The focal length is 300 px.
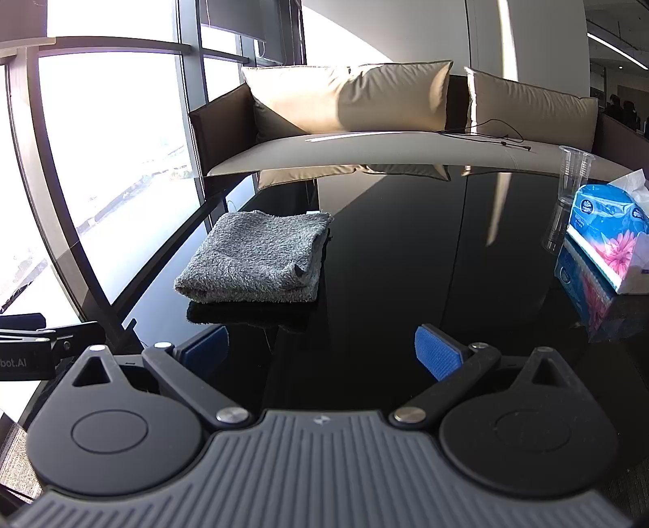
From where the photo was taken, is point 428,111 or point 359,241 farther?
point 428,111

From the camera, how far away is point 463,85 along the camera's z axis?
128.0 centimetres

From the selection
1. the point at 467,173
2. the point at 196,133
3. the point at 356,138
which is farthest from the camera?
the point at 356,138

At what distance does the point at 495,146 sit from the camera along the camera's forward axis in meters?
0.924

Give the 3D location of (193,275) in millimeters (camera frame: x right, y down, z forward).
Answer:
(-115, 16, 248)

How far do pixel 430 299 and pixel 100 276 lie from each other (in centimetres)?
38.9

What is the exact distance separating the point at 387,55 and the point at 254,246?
1595 millimetres

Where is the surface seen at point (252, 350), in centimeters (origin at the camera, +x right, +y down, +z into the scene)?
(-5.2, 6.7, 20.8)

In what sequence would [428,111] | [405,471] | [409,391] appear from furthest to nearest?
[428,111]
[409,391]
[405,471]

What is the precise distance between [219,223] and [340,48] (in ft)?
5.123

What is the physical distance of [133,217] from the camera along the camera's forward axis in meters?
0.477

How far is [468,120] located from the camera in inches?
54.05

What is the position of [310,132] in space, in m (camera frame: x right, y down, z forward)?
(-0.066, -0.574, 1.303)

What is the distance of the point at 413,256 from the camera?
0.979 feet

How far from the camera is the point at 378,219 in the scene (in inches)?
14.81

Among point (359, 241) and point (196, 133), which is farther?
point (196, 133)

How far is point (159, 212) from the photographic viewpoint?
0.478 m

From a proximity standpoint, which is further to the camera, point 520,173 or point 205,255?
point 520,173

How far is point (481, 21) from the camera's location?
3.841 ft

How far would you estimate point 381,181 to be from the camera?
1.642 ft

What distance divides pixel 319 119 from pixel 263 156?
1.519 feet

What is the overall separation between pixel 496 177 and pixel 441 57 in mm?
1310

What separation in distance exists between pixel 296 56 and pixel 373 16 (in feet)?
14.620
